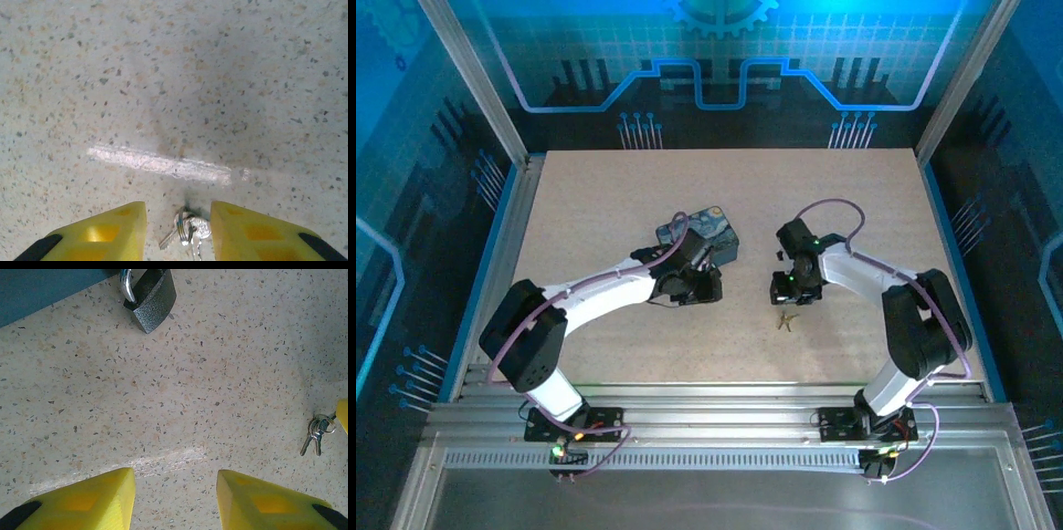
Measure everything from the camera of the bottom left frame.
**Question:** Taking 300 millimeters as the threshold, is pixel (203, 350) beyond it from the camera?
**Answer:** No

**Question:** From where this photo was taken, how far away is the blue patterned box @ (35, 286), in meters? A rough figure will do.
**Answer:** 0.09 meters

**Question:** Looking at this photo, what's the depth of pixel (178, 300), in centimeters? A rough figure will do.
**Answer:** 15 centimeters

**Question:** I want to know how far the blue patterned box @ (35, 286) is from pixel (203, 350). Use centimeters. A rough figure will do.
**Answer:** 11 centimeters

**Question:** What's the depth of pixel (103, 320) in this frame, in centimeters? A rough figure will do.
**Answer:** 14 centimeters

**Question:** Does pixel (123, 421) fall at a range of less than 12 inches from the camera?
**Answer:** Yes

